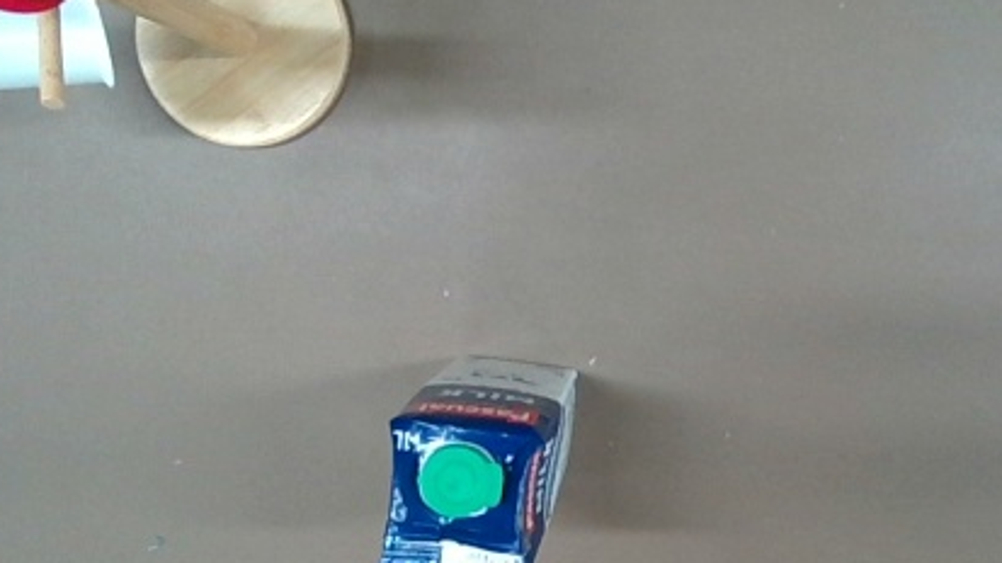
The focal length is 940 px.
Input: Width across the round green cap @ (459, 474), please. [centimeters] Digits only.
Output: 3.6
